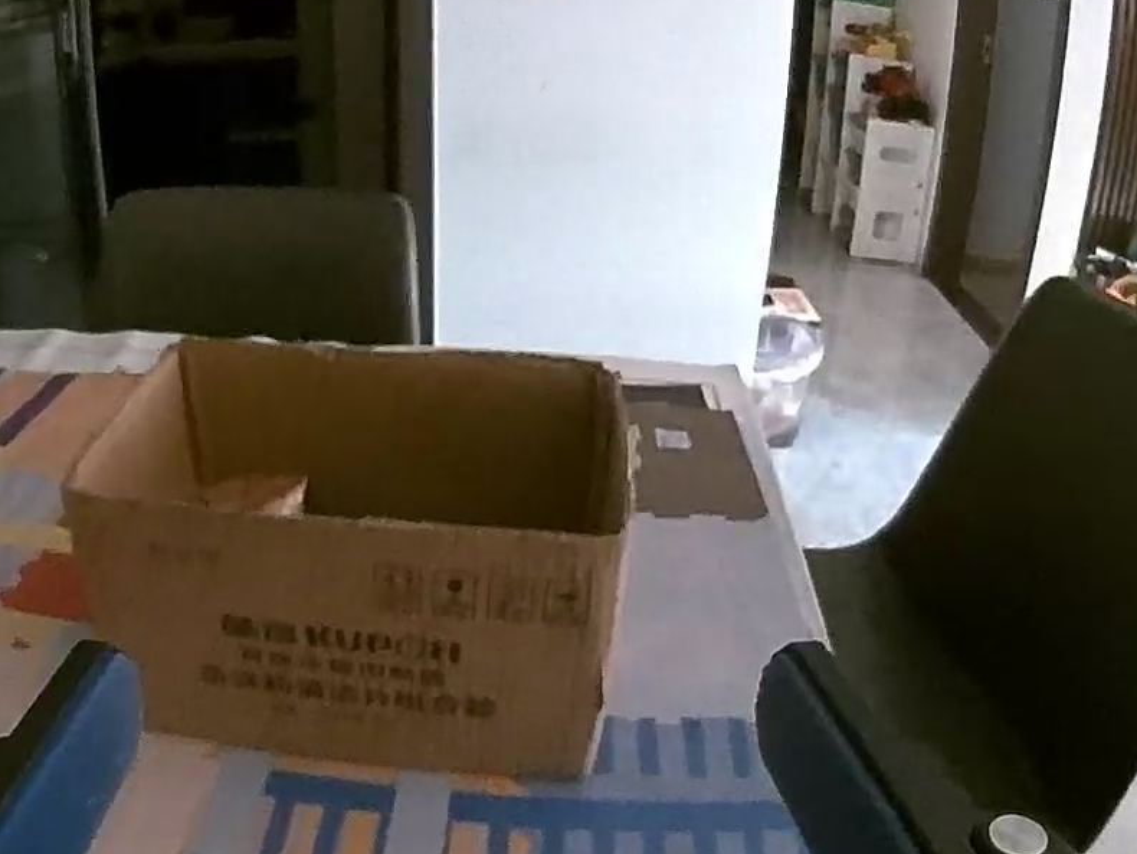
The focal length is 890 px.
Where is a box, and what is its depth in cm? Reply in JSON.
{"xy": [432, 612], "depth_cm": 33.6}
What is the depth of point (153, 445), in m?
0.43
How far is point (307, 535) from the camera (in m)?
0.33
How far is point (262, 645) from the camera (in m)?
0.36
